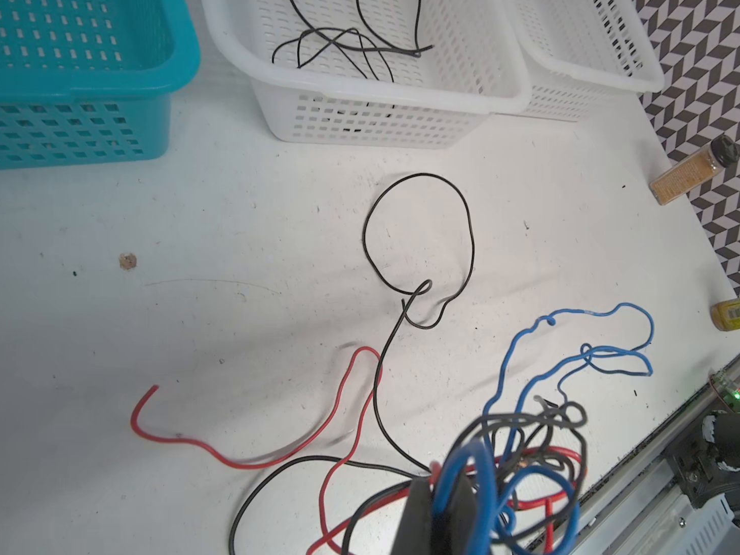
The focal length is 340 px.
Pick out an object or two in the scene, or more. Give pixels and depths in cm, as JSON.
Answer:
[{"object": "spice jar", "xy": [693, 168], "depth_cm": 43.6}]

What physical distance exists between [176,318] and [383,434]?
0.593 feet

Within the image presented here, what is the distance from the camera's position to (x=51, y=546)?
21.9 cm

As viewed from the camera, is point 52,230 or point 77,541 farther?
point 52,230

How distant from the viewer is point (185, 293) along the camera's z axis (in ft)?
0.956

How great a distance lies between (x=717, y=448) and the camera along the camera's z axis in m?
0.325

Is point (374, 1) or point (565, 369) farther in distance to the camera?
point (374, 1)

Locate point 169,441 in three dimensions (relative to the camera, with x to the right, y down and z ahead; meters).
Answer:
(-0.132, 0.106, 0.252)

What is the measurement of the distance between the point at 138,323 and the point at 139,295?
0.065 feet

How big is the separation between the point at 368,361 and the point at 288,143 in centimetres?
21.5

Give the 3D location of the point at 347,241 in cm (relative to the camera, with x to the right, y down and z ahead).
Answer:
(-1.7, -3.0, 34.2)

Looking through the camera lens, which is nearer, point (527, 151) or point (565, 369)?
point (565, 369)

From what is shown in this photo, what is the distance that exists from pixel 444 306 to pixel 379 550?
8.00 inches

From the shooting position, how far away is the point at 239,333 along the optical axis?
289 mm

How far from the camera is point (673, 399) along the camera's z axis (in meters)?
0.375

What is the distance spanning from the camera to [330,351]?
300 mm

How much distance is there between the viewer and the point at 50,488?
22.9cm

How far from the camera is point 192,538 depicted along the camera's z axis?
233 millimetres
